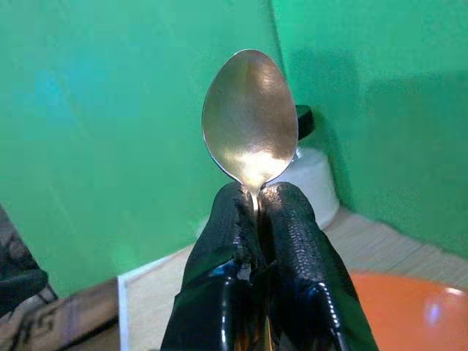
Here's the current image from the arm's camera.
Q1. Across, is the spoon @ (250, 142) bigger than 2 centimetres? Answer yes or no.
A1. yes

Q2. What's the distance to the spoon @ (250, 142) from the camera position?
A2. 12 centimetres

